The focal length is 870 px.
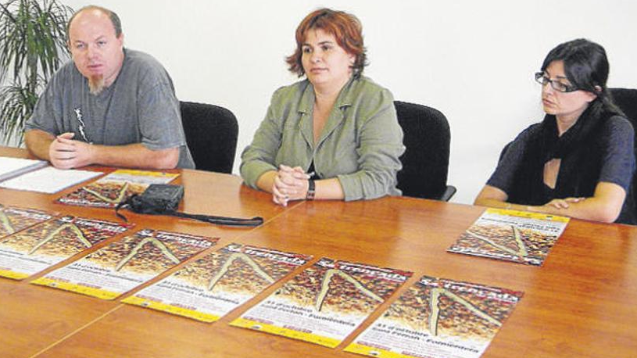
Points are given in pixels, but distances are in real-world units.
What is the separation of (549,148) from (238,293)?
4.54 ft

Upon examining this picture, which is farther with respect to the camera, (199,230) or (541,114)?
(541,114)

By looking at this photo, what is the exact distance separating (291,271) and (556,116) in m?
1.26

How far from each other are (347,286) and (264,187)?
839 mm

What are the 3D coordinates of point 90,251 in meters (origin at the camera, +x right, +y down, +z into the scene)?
(-0.55, 0.18, 2.10)

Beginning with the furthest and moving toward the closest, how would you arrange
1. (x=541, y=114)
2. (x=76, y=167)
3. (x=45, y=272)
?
1. (x=541, y=114)
2. (x=76, y=167)
3. (x=45, y=272)

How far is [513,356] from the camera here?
1560 mm

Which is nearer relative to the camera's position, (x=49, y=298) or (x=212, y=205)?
(x=49, y=298)

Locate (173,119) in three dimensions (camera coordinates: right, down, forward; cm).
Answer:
(-52, -22, 312)

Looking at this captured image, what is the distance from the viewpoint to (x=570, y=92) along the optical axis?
2715mm

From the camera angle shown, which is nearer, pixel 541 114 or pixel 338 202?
pixel 338 202

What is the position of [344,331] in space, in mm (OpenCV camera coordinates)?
(49, 290, 1654)

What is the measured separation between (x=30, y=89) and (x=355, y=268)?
3545 mm

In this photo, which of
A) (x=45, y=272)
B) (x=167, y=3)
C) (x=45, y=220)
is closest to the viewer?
(x=45, y=272)

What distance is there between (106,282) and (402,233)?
0.78 m

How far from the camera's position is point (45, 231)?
2250 millimetres

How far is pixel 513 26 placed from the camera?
163 inches

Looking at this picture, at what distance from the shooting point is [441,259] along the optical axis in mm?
2059

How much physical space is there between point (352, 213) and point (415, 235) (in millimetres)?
252

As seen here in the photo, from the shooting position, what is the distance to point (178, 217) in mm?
2398

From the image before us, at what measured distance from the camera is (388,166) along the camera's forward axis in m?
2.67

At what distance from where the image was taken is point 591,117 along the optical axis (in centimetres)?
273

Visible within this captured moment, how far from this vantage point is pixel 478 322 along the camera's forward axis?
170 centimetres
